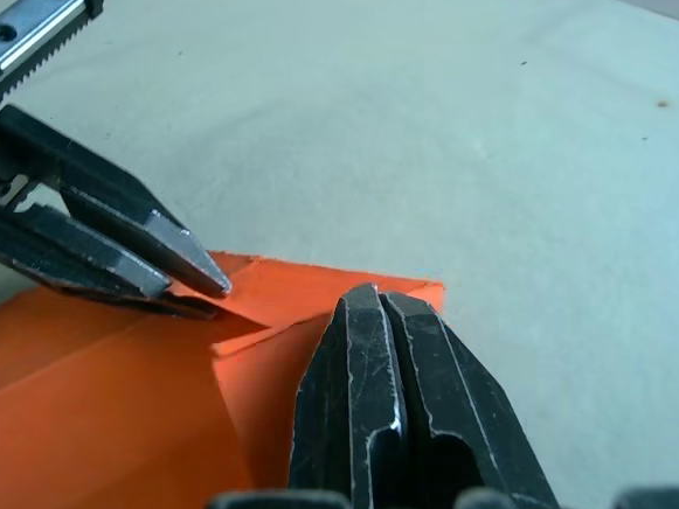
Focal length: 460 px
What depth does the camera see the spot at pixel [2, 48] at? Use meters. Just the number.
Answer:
0.114
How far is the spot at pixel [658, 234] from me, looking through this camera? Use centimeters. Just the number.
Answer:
13.7
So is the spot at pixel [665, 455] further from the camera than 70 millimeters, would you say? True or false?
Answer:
True
